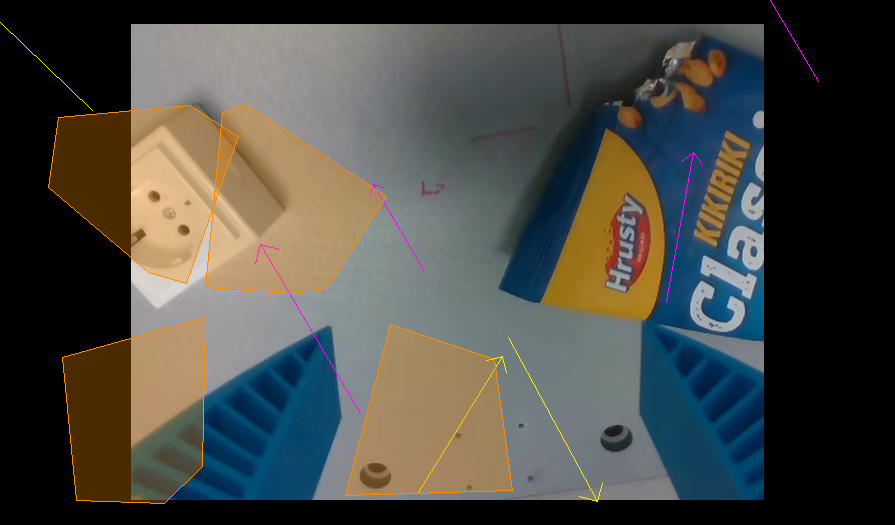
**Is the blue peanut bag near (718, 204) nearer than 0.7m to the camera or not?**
Yes.

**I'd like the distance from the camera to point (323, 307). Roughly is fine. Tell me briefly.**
0.34m.

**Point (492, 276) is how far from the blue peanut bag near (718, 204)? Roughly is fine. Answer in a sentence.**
I get 0.10m.

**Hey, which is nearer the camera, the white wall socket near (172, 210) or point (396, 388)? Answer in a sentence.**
The white wall socket near (172, 210) is the nearer one.

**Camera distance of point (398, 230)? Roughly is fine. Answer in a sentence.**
It's 0.33m away.

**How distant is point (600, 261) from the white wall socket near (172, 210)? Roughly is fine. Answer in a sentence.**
I get 0.17m.

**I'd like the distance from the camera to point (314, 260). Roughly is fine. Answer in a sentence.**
I'd say 0.33m.

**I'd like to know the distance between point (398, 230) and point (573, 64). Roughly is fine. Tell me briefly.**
About 0.10m apart.

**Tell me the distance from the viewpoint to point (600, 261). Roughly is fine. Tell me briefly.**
Maybe 0.31m.

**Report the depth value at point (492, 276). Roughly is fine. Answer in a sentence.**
Its depth is about 0.34m.

